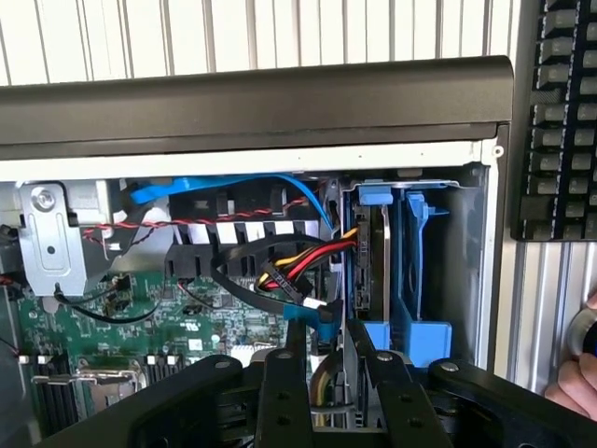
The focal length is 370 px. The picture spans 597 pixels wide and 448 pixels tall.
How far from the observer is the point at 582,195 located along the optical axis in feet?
0.973

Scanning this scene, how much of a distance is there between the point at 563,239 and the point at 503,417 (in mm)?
284

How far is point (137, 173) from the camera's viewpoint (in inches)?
7.18

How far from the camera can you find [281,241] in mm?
242

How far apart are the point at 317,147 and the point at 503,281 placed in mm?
275

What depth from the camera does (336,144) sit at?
0.171m

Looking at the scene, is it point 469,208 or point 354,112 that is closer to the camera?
point 354,112

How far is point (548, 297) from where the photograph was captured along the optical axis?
0.351 metres

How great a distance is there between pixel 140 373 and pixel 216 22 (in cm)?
35.1

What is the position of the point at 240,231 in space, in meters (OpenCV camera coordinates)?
(-0.040, 0.002, 0.257)

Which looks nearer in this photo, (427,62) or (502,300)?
(427,62)

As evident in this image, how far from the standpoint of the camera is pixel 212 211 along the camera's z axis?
9.91 inches

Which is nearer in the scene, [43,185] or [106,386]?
[43,185]

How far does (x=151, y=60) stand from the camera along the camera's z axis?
34.1cm

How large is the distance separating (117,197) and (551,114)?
1.049 ft

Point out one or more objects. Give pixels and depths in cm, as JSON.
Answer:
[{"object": "blue drive cage", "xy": [415, 280], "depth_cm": 23.4}, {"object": "keyboard", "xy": [560, 121], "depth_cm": 28.6}, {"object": "disk", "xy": [373, 262], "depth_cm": 19.8}]

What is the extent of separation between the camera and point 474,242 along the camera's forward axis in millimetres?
194

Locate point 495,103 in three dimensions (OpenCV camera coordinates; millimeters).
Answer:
(87, -55, 160)
